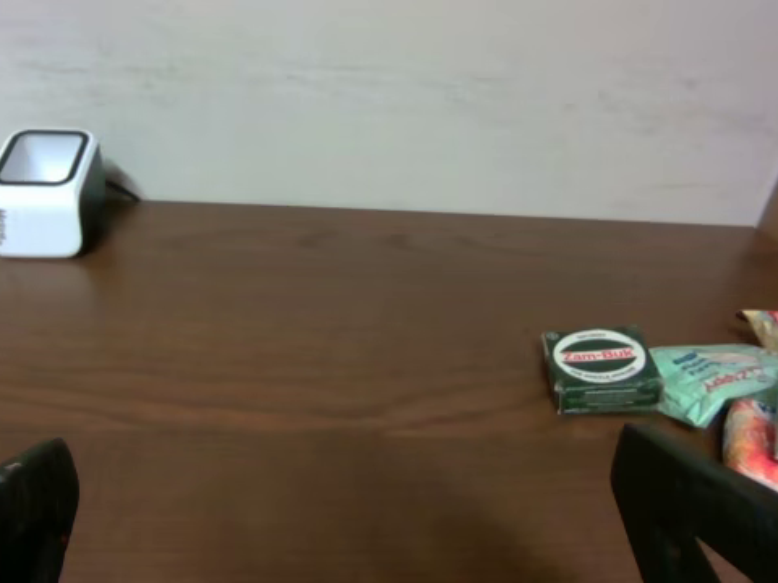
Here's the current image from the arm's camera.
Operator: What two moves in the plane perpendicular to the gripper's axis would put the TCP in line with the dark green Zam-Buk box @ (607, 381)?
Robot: Move 17.5 cm right and 12.4 cm down.
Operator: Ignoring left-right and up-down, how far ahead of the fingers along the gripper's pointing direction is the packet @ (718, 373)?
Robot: 22.2 cm or so.
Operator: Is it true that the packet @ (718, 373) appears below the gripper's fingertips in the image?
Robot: No.
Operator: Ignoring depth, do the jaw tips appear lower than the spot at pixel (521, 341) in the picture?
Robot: Yes.
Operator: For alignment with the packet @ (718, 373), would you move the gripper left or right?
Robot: right
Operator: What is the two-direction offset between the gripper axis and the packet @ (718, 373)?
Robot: It's 25.4 cm right and 12.4 cm down.
